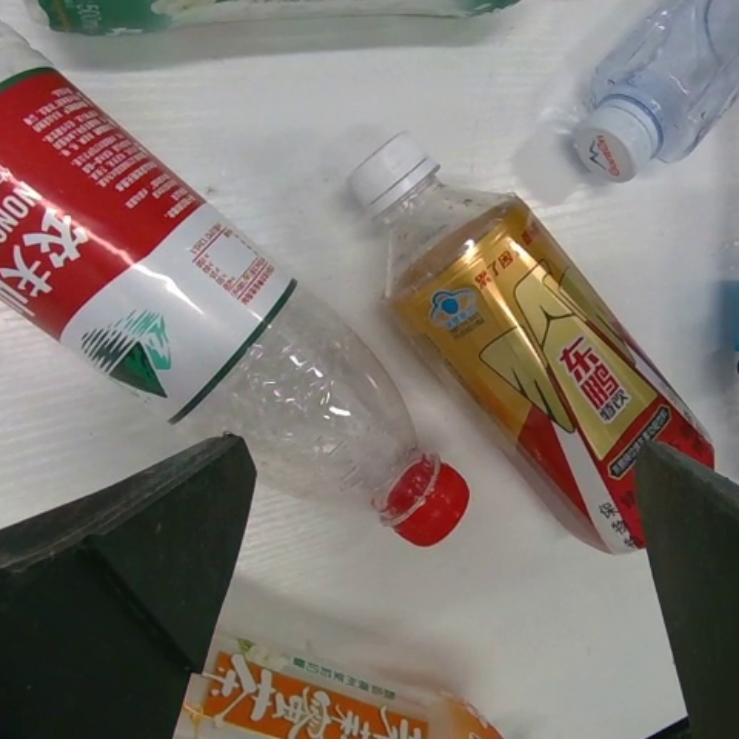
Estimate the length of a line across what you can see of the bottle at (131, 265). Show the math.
Physical span ≈ 5.8 cm
Endpoints: (72, 350), (188, 186)
Span in the image = √((188 − 72)² + (350 − 186)²) = 201 px
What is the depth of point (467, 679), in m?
0.30
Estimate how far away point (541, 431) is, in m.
0.25
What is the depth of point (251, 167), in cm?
25.3
